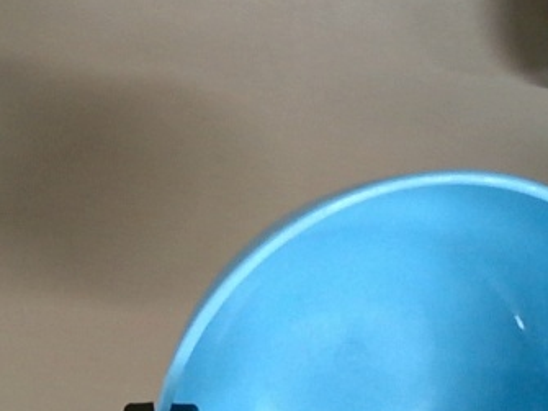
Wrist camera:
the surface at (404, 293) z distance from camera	18.6 cm
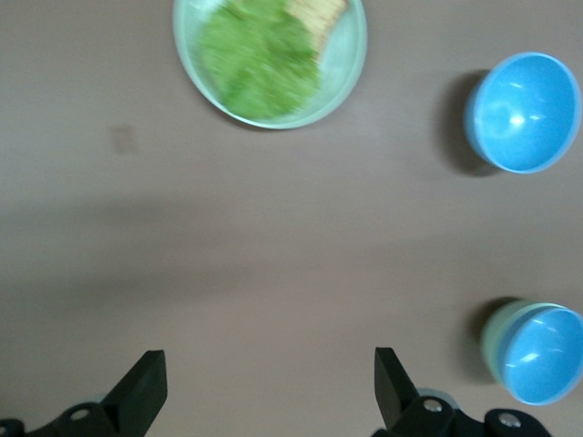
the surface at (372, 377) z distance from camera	49.6 cm
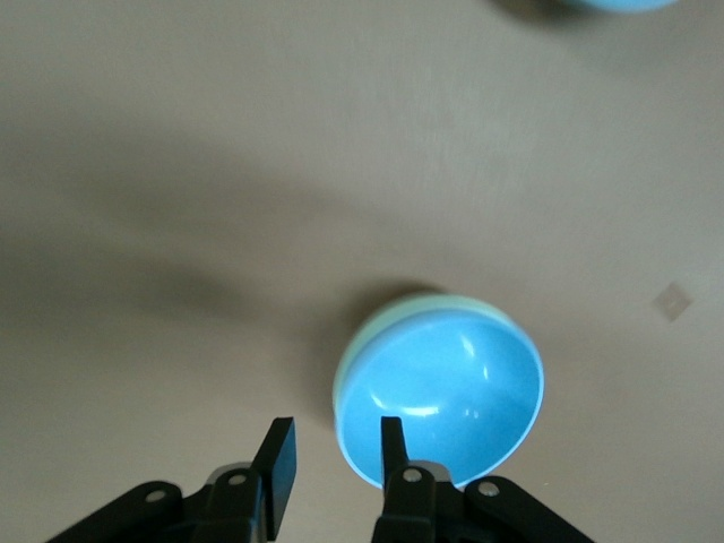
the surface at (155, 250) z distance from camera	28.7 cm
